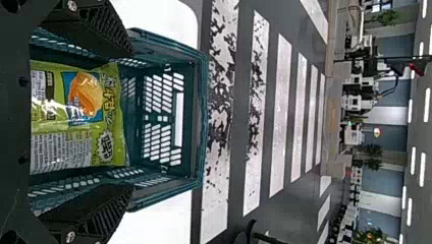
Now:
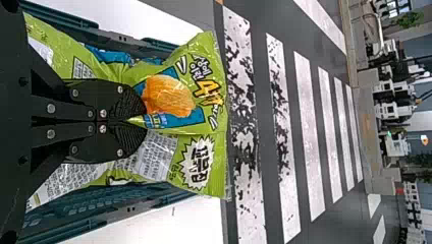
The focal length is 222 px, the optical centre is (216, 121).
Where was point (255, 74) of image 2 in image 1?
[237, 53]
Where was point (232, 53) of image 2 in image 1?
[218, 27]
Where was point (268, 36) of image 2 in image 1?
[256, 14]
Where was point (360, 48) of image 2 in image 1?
[340, 39]
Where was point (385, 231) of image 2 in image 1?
[329, 207]
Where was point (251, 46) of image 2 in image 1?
[237, 22]
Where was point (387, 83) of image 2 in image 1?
[357, 77]
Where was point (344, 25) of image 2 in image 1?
[330, 13]
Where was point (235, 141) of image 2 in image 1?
[210, 119]
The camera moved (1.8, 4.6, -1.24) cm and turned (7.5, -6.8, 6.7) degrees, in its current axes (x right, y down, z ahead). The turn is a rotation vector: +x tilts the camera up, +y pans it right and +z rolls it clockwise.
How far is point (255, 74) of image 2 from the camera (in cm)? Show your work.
In image 1: (237, 53)
Lens distortion: small
Corrected for the turn = (237, 53) rotated by (-7.5, 6.8, -6.7) degrees = (257, 79)
Disparity in y = 79 - 74 = 5 px, too small to triangulate
Depth: about 219.5 cm
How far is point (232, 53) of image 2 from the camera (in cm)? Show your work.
In image 1: (218, 27)
Lens distortion: small
Corrected for the turn = (218, 27) rotated by (-7.5, 6.8, -6.7) degrees = (235, 58)
Disparity in y = 58 - 53 = 5 px, too small to triangulate
Depth: about 196.0 cm
